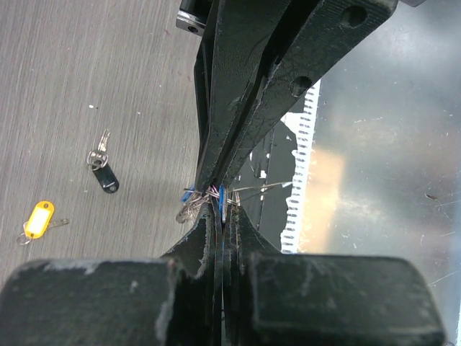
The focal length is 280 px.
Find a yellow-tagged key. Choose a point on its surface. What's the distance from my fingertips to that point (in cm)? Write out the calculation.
Where the fingertips would meet: at (224, 209), depth ≈ 14.9 cm
Yellow-tagged key: at (36, 227), depth ≈ 35.3 cm
Forward = object depth - fingertip depth = 35.3 - 14.9 = 20.4 cm
Right of the fingertips ≈ -24.2 cm
Down from the fingertips ≈ 4.8 cm
Total distance = sqrt(forward^2 + right^2 + down^2) = sqrt(20.4^2 + (-24.2)^2 + 4.8^2) = 32.0 cm
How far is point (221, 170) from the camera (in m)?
0.147
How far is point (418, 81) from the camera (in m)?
0.501
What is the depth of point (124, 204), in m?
0.383
